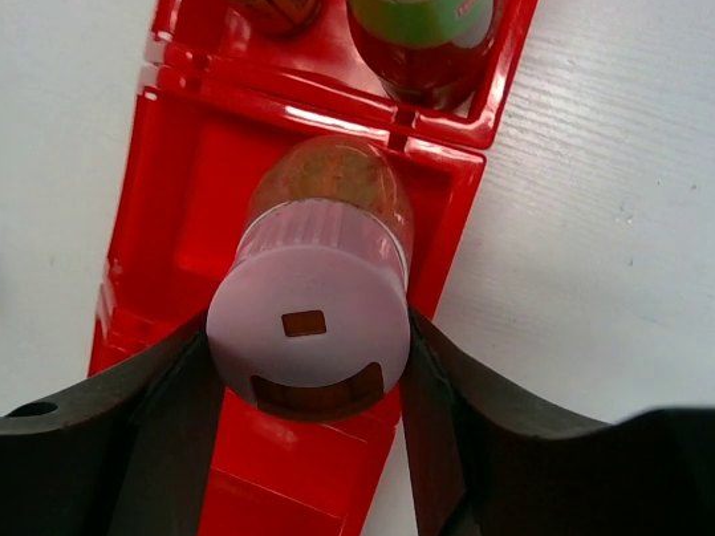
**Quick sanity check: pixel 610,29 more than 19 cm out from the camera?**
Yes

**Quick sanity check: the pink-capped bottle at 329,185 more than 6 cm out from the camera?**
Yes

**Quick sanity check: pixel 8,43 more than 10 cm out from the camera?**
Yes

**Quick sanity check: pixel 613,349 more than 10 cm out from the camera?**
Yes

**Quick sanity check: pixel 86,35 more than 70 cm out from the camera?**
No

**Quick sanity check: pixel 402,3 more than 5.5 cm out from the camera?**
Yes

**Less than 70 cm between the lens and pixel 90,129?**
Yes

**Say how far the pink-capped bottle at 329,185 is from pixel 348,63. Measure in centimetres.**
16.5 cm

